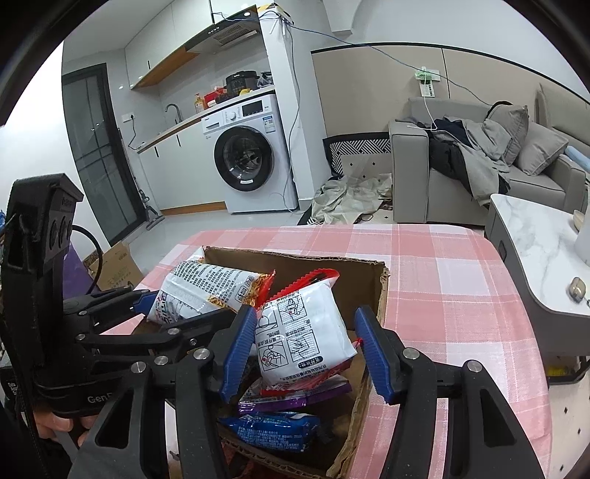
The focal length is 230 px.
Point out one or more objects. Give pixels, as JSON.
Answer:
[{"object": "purple packet", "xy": [295, 397]}]

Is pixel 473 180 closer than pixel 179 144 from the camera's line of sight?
Yes

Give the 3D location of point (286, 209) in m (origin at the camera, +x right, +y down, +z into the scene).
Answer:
(-0.181, -0.433, 2.118)

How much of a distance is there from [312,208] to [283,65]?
1.267 meters

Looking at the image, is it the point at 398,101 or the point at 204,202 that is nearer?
the point at 398,101

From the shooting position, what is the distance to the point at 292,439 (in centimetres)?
13.4

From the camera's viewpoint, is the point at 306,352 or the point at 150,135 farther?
the point at 150,135

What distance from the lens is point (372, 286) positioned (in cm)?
21.2

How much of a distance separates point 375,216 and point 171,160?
2429mm

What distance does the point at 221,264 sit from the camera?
0.921ft

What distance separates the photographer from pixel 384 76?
1750 mm

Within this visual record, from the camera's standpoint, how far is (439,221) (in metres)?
1.313

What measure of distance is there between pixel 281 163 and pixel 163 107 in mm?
2506

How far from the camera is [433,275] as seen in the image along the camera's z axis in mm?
331

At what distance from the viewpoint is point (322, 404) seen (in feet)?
0.673

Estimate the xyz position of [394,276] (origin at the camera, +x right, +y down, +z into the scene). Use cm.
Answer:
(14.6, 3.6, 35.1)

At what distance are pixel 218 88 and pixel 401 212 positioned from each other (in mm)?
2361

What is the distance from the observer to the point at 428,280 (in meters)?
0.325
